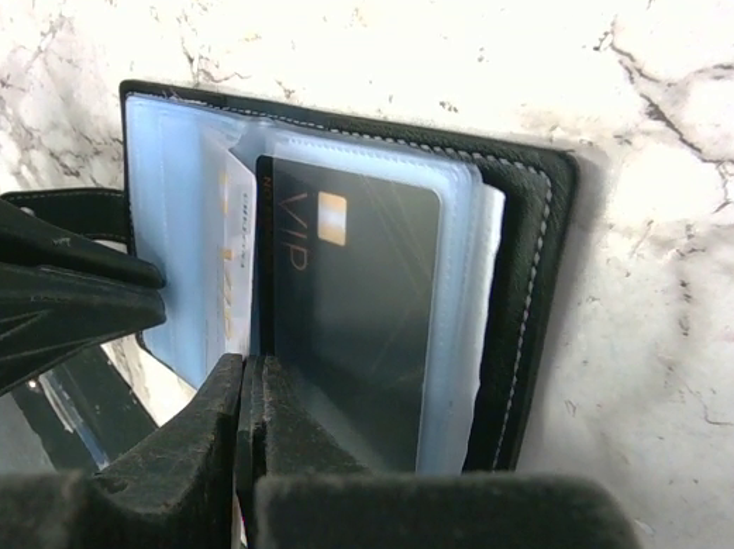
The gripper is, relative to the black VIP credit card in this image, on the left.
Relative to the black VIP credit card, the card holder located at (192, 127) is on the left in the image.
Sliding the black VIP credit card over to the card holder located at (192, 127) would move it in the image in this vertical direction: up.
